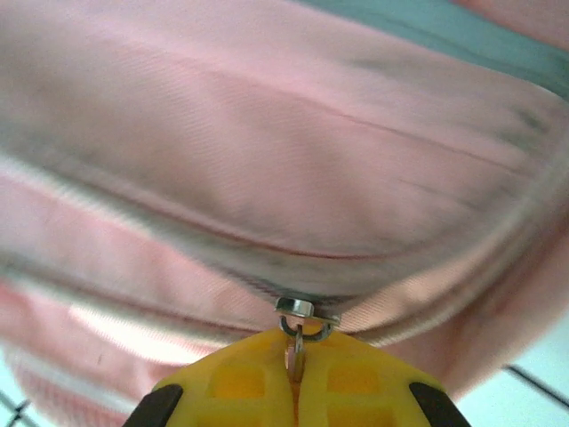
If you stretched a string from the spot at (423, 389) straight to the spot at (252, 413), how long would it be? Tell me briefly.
Just about 30 mm.
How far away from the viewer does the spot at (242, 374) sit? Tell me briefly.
The spot at (242, 374) sits about 71 mm away.
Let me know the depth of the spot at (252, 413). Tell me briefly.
I'd estimate 58 mm.
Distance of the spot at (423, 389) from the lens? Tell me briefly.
The spot at (423, 389) sits about 61 mm away.
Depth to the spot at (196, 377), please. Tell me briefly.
Maybe 67 mm.
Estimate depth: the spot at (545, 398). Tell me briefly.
Maybe 171 mm.
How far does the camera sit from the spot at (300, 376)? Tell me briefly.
67 mm.
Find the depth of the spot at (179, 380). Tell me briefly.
I'd say 66 mm.
